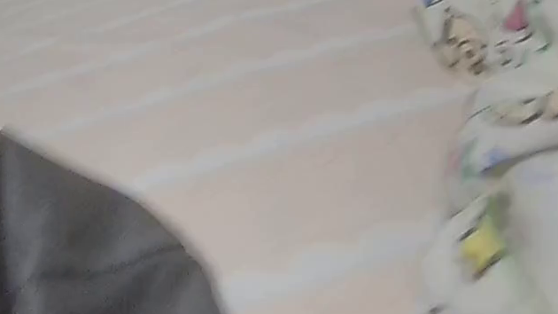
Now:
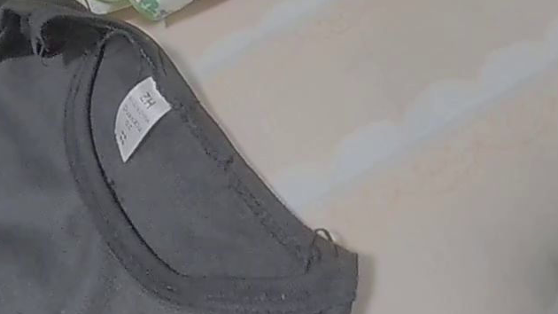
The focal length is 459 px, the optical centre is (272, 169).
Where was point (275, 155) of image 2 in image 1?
out of view
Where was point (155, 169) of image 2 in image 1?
out of view
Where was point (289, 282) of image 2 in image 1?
out of view
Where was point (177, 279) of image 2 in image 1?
out of view
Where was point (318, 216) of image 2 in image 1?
out of view
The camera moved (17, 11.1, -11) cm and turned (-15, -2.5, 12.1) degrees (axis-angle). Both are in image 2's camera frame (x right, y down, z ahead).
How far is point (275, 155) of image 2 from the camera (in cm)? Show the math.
Same point in image 1: out of view, so can't triangulate
Estimated depth ≈ 15.5 cm
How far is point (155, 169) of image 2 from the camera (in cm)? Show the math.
Same point in image 1: out of view, so can't triangulate
Estimated depth ≈ 16.7 cm
